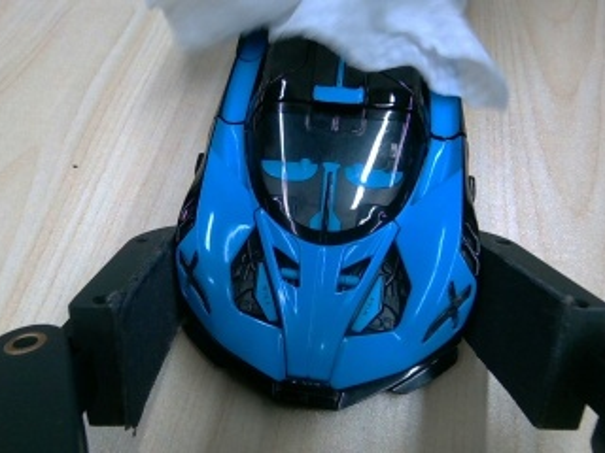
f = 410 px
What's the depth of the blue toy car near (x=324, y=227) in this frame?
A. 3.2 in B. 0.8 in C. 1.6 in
A
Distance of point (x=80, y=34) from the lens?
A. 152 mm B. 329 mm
A
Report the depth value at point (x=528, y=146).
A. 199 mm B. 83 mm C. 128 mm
C
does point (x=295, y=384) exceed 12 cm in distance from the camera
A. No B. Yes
A
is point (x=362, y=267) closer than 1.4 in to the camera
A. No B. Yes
A
